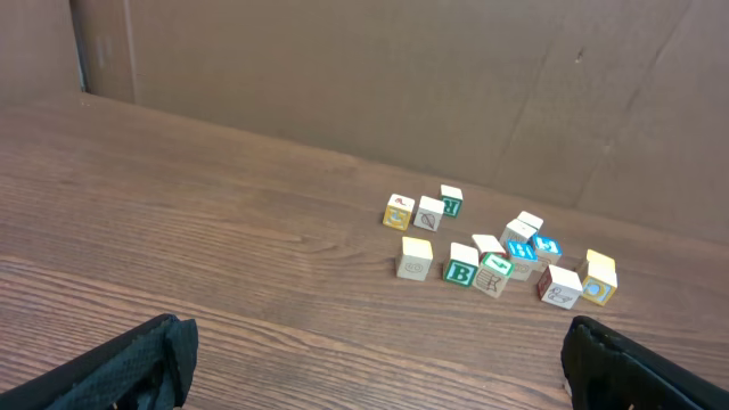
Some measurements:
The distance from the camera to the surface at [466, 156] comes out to 618 mm.
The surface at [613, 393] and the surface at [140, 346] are 88 mm apart.
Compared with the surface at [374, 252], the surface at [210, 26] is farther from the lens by 185 mm.
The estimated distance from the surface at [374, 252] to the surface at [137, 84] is 571 mm.
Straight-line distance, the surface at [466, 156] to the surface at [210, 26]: 469 mm.
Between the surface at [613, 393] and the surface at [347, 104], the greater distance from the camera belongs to the surface at [347, 104].
